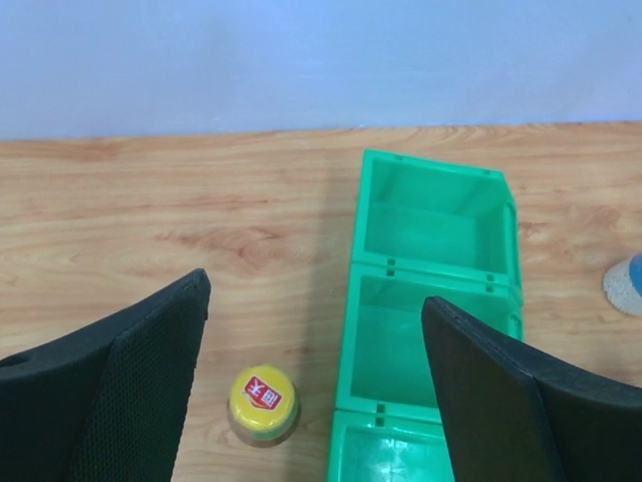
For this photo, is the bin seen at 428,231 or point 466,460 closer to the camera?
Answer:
point 466,460
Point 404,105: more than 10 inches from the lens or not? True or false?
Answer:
true
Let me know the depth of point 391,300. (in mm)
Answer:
422
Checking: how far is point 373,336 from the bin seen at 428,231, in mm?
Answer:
137
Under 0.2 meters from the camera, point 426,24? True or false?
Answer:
false
